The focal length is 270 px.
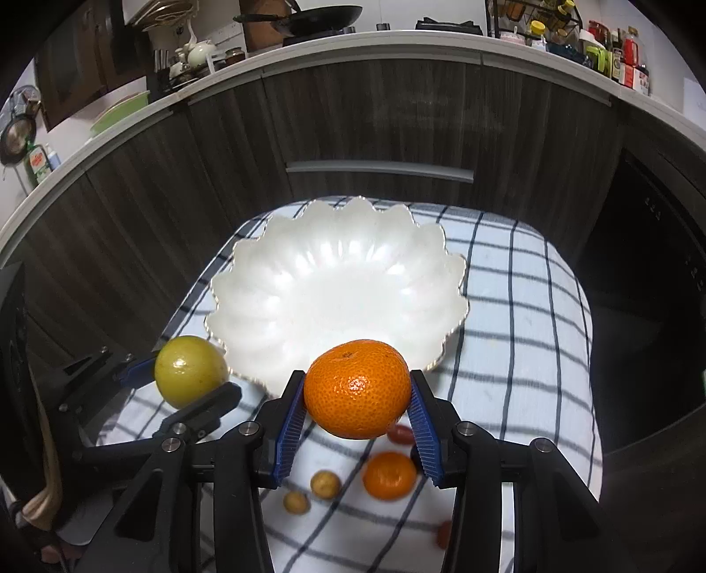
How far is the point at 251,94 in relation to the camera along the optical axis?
0.58 meters

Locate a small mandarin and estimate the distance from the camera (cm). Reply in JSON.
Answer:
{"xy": [389, 476], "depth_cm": 17.8}

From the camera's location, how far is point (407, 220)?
335 mm

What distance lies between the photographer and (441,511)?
175 mm

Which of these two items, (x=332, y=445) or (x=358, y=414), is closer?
(x=358, y=414)

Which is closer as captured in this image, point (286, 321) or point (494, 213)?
point (286, 321)

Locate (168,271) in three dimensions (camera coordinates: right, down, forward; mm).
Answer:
(-687, -118, 813)

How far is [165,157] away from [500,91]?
101.7 cm

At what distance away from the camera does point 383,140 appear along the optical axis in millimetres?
637

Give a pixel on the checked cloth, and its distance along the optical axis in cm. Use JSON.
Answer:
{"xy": [521, 335], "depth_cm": 27.1}

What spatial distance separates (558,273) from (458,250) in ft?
0.52

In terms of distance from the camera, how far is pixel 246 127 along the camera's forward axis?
2.245 ft

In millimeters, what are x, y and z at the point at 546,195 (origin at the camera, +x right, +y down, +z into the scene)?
(527, -304, 578)

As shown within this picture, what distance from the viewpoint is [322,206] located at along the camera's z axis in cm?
36.1

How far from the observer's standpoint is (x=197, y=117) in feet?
2.17

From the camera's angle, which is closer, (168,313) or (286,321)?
(286,321)

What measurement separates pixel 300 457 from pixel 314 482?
38mm

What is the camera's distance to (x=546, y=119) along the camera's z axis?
0.42 m

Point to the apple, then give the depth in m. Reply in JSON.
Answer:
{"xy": [191, 371], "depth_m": 0.124}

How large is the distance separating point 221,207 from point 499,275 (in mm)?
1093
